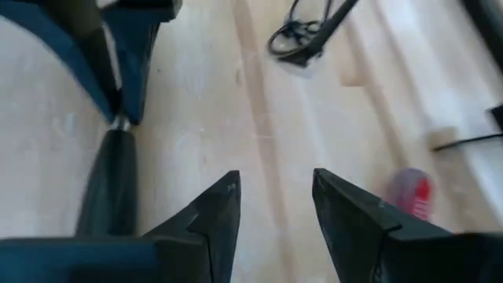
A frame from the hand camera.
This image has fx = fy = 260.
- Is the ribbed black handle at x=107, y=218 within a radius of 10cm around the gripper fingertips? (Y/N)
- Y
